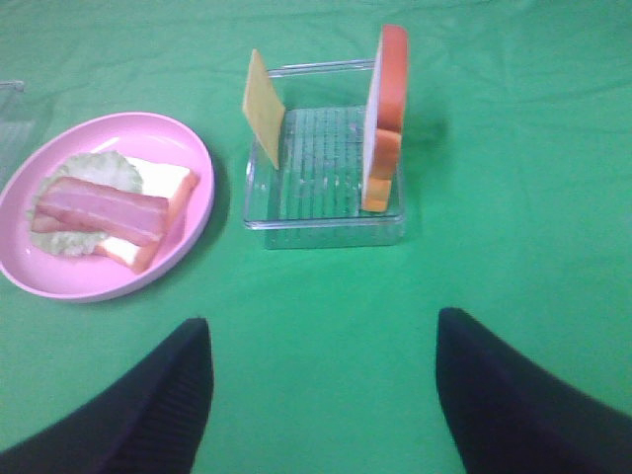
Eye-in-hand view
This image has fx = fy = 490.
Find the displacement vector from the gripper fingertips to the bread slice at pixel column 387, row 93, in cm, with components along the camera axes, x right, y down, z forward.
(4.9, -11.8, 22.2)
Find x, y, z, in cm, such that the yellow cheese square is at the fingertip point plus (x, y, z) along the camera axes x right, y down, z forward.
(-5.0, -13.5, 35.2)
